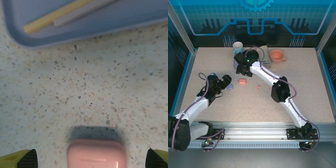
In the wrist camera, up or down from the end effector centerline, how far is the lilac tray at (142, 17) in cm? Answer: Estimate: 7.3cm up.
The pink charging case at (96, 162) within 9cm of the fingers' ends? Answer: yes
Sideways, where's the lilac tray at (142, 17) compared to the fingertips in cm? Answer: Just about 4.6cm to the right.
